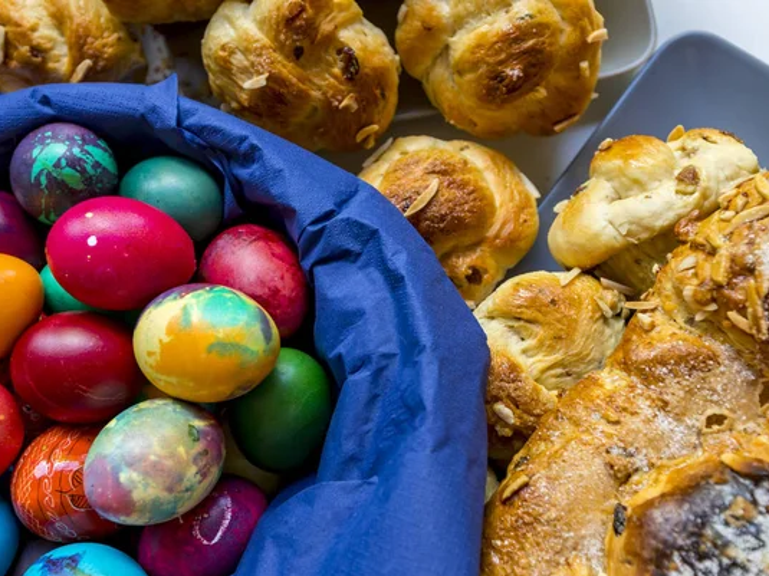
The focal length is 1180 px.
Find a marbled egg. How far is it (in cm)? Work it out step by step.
Pixel: (206, 342)
Opposite edges: (134, 339), (279, 346)
Size in the image = sqrt((279 - 134)**2 + (346 - 339)**2) = 145 px
Real size ~ 5.6 cm
Depth = focal length * real size / size in the image = 1180 * 5.6 / 145 = 45.6 cm
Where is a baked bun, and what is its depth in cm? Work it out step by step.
Pixel: (644, 200)
Opposite edges: (556, 260), (736, 137)
Size in the image = sqrt((736 - 556)**2 + (260 - 137)**2) = 218 px
Real size ~ 9.8 cm
Depth = focal length * real size / size in the image = 1180 * 9.8 / 218 = 53.0 cm
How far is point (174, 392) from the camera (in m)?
0.457
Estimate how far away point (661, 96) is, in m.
0.604
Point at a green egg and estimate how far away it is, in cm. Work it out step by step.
Pixel: (283, 414)
Opposite edges: (256, 464), (312, 358)
Size in the image = sqrt((312 - 256)**2 + (464 - 358)**2) = 120 px
Real size ~ 4.9 cm
Depth = focal length * real size / size in the image = 1180 * 4.9 / 120 = 48.2 cm
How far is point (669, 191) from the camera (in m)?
0.517
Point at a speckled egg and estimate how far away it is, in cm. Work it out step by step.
Pixel: (118, 253)
Opposite edges: (46, 249), (194, 257)
Size in the image = sqrt((194 - 46)**2 + (257 - 249)**2) = 148 px
Real size ~ 5.8 cm
Depth = focal length * real size / size in the image = 1180 * 5.8 / 148 = 46.2 cm
